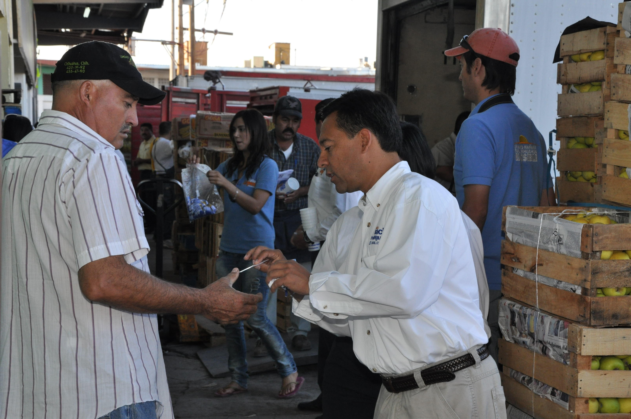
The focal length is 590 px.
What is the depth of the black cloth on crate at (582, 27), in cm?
314.3
